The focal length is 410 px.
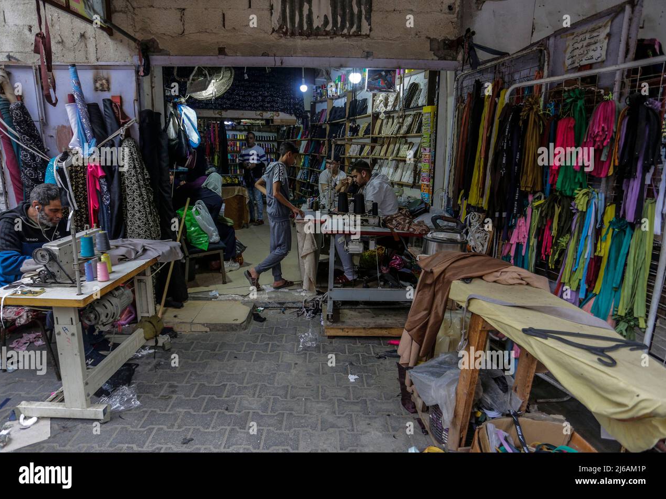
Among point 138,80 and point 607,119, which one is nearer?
point 607,119

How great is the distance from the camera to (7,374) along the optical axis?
365cm

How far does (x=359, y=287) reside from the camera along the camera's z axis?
5114 mm

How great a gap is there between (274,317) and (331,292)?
2.78ft

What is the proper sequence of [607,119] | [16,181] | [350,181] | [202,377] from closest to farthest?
[607,119] < [202,377] < [16,181] < [350,181]

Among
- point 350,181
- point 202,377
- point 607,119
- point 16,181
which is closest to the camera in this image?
point 607,119

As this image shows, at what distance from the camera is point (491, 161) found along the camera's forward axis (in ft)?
13.6

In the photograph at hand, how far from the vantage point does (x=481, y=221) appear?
435cm

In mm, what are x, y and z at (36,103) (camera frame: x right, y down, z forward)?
(-3285, -1622, 4540)

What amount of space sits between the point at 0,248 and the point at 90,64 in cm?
228

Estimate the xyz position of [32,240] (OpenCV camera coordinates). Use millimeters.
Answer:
(-2640, -80, 3604)

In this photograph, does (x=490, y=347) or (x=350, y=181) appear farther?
(x=350, y=181)

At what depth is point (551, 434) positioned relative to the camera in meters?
2.32

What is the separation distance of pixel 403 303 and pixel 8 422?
12.9 ft

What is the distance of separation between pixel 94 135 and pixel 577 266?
4847 millimetres

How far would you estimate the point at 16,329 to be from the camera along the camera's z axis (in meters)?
4.39

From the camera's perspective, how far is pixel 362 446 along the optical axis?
283cm

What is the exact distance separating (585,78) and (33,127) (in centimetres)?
551

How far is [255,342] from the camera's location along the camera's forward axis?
4.35 meters

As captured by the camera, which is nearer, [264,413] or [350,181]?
[264,413]

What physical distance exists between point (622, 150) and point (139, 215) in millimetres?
4460

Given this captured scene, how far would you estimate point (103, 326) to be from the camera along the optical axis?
3.39 meters

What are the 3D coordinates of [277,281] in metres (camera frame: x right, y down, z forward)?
(-0.78, 0.44, 5.75)
